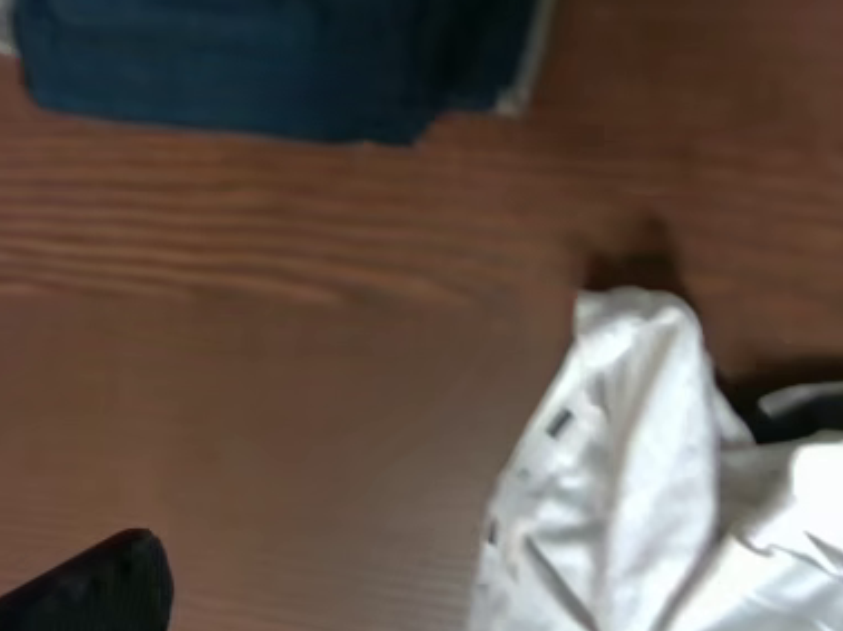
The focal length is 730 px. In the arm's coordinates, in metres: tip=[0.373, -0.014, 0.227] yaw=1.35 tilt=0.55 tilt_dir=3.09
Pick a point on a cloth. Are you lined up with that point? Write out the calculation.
Cloth: pixel (295, 21)
Where the gripper would land: (564, 427)
Offset right in the image: about -0.108 m
Offset up in the image: about 0.167 m
Image right, in the arm's axes = (cos(yaw), sin(yaw)) = (cos(1.35), sin(1.35)) = (0.219, 0.976)
Image up, in the arm's axes = (-sin(yaw), cos(yaw)) = (-0.976, 0.219)
Move = offset right * image right + offset up * image up = -0.108 * (0.219, 0.976) + 0.167 * (-0.976, 0.219) = (-0.187, -0.069) m
Target = tip + move = (0.373, -0.014) + (-0.187, -0.069) = (0.186, -0.083) m
Length of the move = sqrt((-0.187)^2 + (-0.069)^2) = 0.199 m
Lined up (within 0.02 m)? 0.199 >= 0.02, so no
